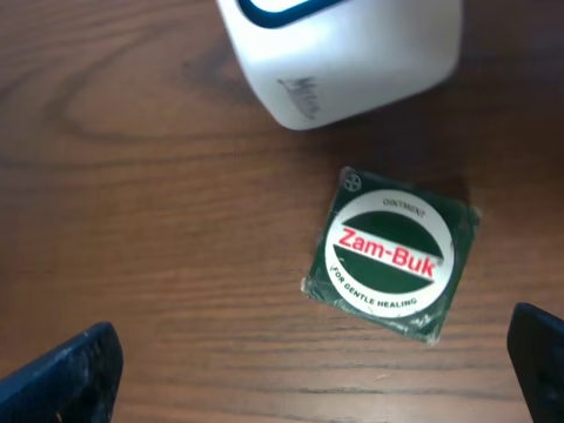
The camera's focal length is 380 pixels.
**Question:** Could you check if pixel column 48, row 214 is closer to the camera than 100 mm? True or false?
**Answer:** False.

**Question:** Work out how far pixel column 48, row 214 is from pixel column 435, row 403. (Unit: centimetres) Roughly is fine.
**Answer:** 26 cm.

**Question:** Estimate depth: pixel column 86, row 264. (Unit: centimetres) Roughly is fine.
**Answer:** 25 cm.

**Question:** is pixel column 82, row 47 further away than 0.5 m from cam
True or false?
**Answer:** False.

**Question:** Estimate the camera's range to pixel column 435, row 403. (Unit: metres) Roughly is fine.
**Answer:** 0.18 m.

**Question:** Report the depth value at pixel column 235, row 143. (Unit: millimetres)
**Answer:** 225 mm.

